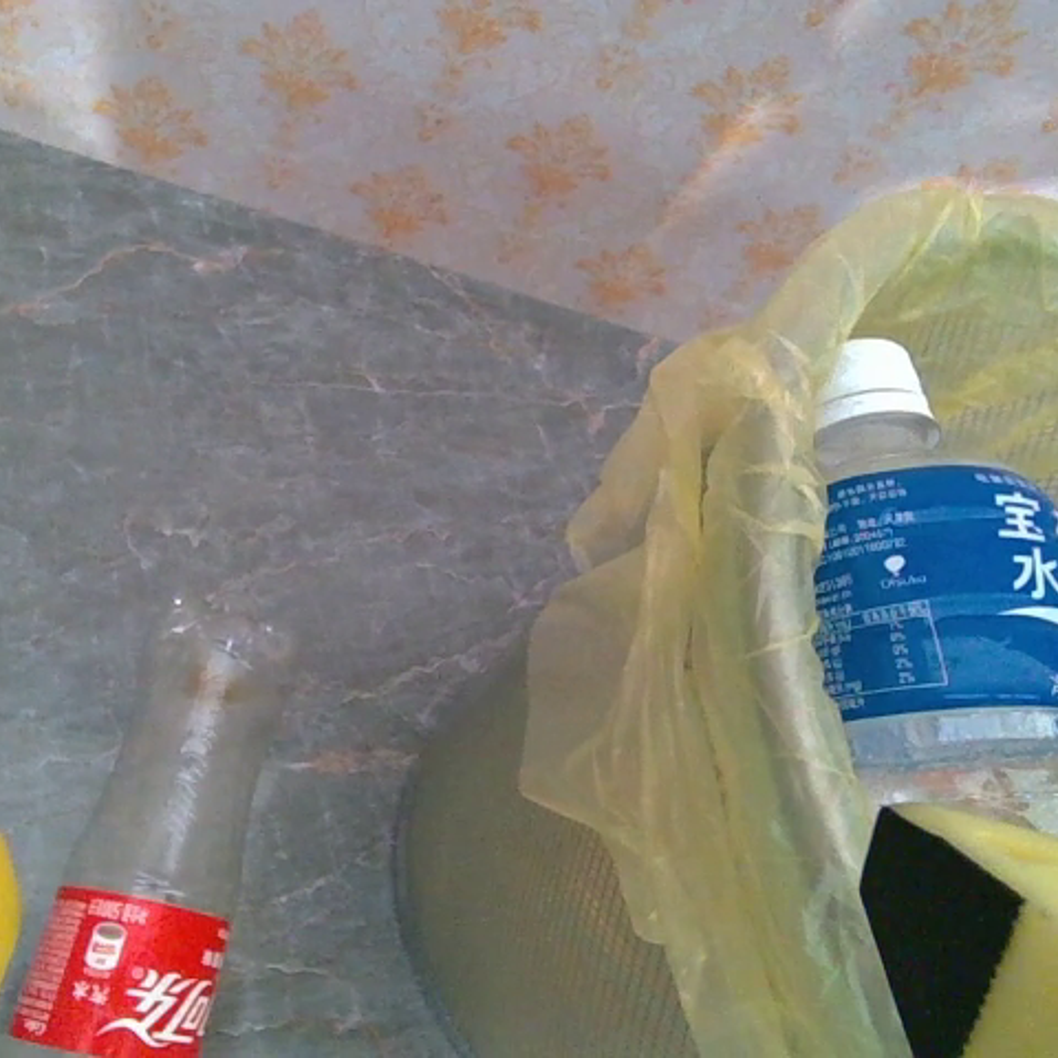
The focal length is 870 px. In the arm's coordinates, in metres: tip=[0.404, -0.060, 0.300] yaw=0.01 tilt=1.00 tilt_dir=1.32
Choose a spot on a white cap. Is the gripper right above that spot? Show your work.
White cap: pixel (873, 380)
Spot straight below the gripper: (188, 948)
Error right in the image ≈ 0.111 m
Error up in the image ≈ 0.106 m
Image right, in the arm's axes = (cos(yaw), sin(yaw)) = (cos(0.01), sin(0.01)) = (1.000, 0.010)
Image up, in the arm's axes = (-sin(yaw), cos(yaw)) = (-0.010, 1.000)
Move = error right × image right + error up × image up = 0.111 × (1.000, 0.010) + 0.106 × (-0.010, 1.000) = (0.110, 0.107) m
New position = tip + move = (0.404, -0.060) + (0.110, 0.107) = (0.514, 0.047) m
Length of the move = √(0.110² + 0.107²) = 0.153 m
Lined up (within 0.02 m)? 0.153 ≥ 0.02, so no
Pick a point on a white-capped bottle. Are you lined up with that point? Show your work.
White-capped bottle: pixel (962, 651)
Spot straight below the gripper: (188, 948)
Error right in the image ≈ 0.101 m
Error up in the image ≈ 0.039 m
Image right, in the arm's axes = (cos(yaw), sin(yaw)) = (cos(0.01), sin(0.01)) = (1.000, 0.010)
Image up, in the arm's axes = (-sin(yaw), cos(yaw)) = (-0.010, 1.000)
Move = error right × image right + error up × image up = 0.101 × (1.000, 0.010) + 0.039 × (-0.010, 1.000) = (0.101, 0.040) m
New position = tip + move = (0.404, -0.060) + (0.101, 0.040) = (0.505, -0.020) m
Length of the move = √(0.101² + 0.040²) = 0.109 m
Lined up (within 0.02 m)? 0.109 ≥ 0.02, so no
